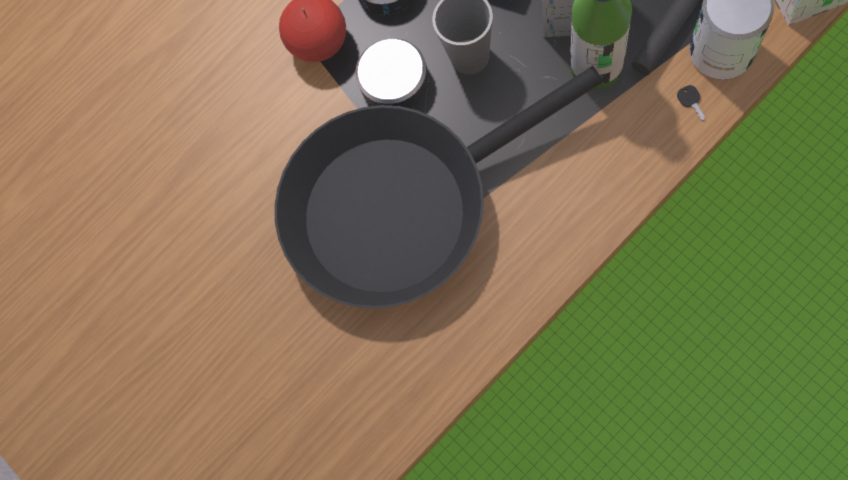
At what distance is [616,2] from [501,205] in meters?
0.265

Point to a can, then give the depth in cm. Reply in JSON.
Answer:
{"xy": [392, 73], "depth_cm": 114.1}

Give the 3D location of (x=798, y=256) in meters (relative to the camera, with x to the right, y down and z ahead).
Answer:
(0.702, 0.031, 1.809)

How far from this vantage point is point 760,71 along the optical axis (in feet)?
3.671

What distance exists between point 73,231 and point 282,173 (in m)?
0.281

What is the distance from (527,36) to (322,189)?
0.309 m

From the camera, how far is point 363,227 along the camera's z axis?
3.702ft

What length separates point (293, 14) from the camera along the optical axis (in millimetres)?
1135

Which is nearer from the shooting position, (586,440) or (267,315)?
(267,315)

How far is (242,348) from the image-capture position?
111.4cm

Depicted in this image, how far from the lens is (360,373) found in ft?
3.572

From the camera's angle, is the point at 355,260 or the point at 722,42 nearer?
the point at 722,42

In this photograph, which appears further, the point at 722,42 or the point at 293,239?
the point at 293,239

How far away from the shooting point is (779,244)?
1819mm

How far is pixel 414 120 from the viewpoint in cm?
112.2

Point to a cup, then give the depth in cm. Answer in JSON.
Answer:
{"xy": [464, 28], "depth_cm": 115.0}

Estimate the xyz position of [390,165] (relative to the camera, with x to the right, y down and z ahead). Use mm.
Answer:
(-40, -88, 1144)

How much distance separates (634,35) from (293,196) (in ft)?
1.469

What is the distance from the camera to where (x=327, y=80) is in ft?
3.900
